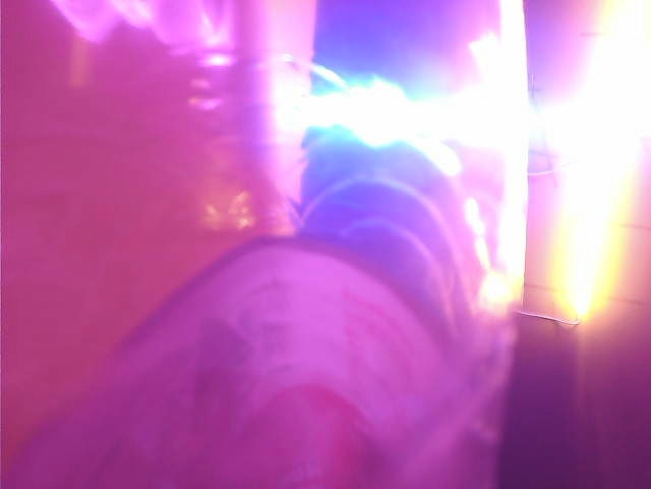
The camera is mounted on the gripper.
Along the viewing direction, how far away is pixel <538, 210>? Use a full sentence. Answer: In this image, the depth of pixel <538, 210> is roughly 1.42 m.
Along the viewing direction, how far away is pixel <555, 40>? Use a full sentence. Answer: In this image, the depth of pixel <555, 40> is roughly 1.35 m.
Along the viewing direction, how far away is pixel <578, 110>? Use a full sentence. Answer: In this image, the depth of pixel <578, 110> is roughly 1.34 m.
